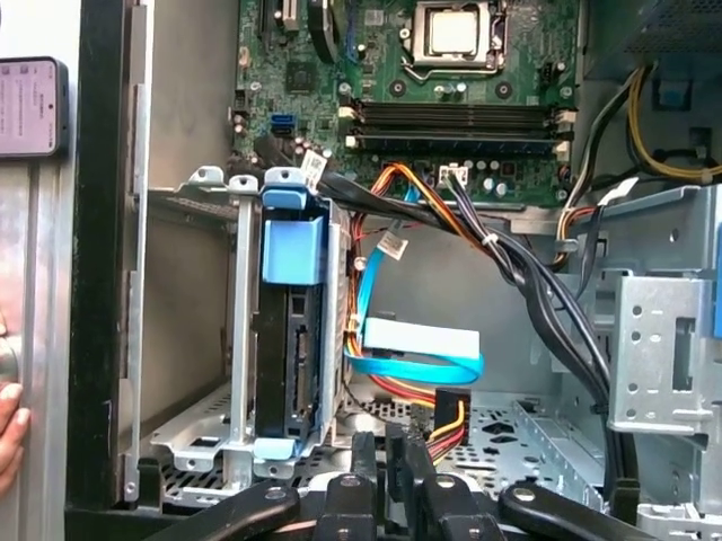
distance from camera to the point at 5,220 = 36.4 centimetres.
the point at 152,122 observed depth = 22.8 centimetres.
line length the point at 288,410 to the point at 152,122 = 16.1 centimetres.
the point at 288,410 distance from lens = 19.2 centimetres.
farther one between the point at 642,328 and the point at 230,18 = The point at 230,18.
